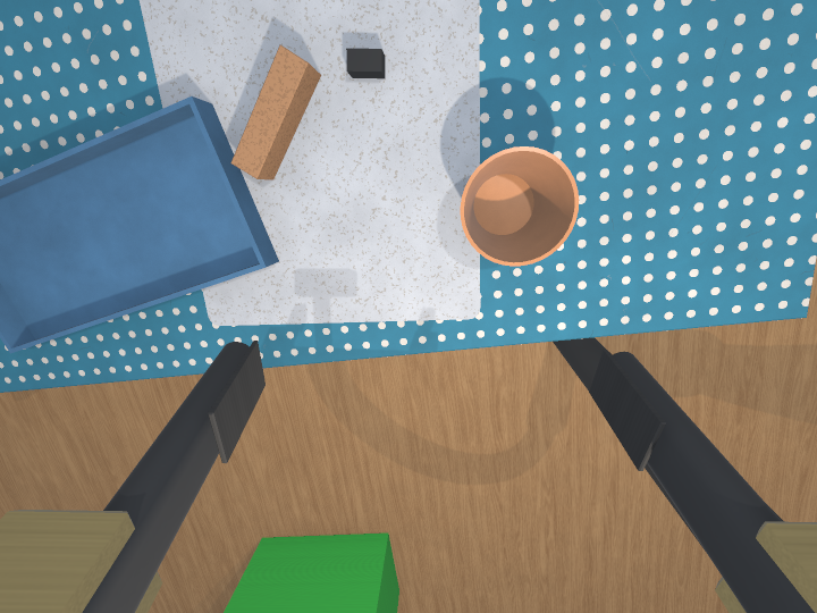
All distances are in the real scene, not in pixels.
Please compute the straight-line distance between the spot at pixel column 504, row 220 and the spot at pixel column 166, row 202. ~0.338 m.
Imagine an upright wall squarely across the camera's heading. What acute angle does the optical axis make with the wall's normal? ~72°.
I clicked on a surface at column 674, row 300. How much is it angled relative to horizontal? ~0°.
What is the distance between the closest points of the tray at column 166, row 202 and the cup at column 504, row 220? ~0.194 m.
